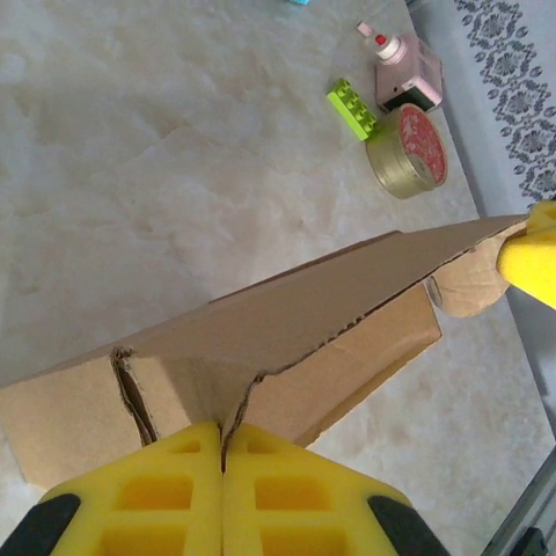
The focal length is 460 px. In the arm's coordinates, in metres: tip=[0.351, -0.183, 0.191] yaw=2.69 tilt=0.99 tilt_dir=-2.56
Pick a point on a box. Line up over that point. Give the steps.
Box: pixel (282, 353)
Where the gripper would land: (85, 444)
Gap right in the image: about -0.002 m
Gap up in the image: about 0.017 m
Image right, in the arm's axes = (cos(yaw), sin(yaw)) = (cos(2.69), sin(2.69)) = (-0.900, 0.436)
Image up, in the arm's axes = (-sin(yaw), cos(yaw)) = (-0.436, -0.900)
Move = gap right * image right + gap up * image up = -0.002 * (-0.900, 0.436) + 0.017 * (-0.436, -0.900) = (-0.006, -0.016) m
Goal = tip + move = (0.351, -0.183) + (-0.006, -0.016) = (0.345, -0.199) m
Length of the move = sqrt((-0.006)^2 + (-0.016)^2) = 0.017 m
Already lined up (within 0.02 m)? 0.017 < 0.02, so yes
